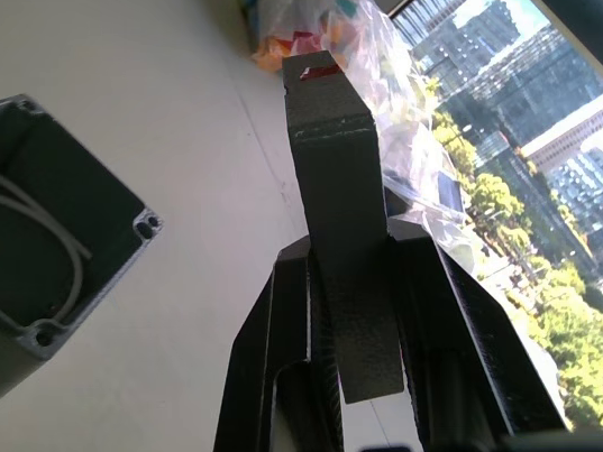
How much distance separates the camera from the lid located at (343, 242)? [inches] 3.3
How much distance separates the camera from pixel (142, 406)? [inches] 6.5
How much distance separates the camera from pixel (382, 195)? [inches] 3.2
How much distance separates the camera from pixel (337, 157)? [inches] 3.0
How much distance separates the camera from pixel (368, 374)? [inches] 3.9
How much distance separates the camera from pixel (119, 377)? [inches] 6.4
